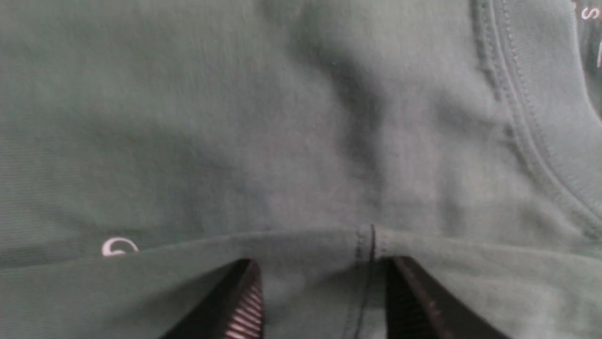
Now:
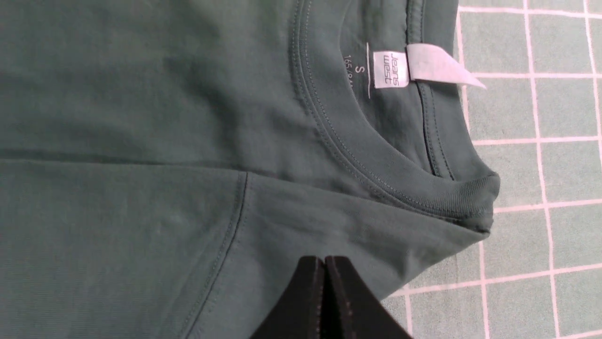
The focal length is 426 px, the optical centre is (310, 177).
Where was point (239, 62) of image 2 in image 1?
[388, 1]
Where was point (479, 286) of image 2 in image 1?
out of view
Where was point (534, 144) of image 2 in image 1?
out of view
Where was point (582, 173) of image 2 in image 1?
out of view
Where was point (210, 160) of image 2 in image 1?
[332, 181]
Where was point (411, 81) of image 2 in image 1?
out of view
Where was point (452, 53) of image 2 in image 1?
out of view
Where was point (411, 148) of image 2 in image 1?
out of view
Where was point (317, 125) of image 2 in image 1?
[511, 118]
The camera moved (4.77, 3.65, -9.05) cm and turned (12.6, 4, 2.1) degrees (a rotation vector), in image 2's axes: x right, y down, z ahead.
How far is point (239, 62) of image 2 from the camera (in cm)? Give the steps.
Same point in image 1: (388, 1)
Lens distortion: small
Corrected for the turn = (388, 1) rotated by (-12.6, -4, -2.1) degrees = (349, 102)
Disparity in x = 349 - 239 = 110 px
Pixels from centre = 349 - 310 = 39 px
Depth = (focal length * move right - pixels from centre * move ahead) / disparity = (426 * 4.77 - 39 * (-9.05)) / 110 = (2032.02 - (-352.95)) / 110 = 2384.97 / 110 = 21.7 cm
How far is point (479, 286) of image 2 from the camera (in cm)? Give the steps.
Same point in image 1: out of view, so can't triangulate
Depth ≈ 24.8 cm
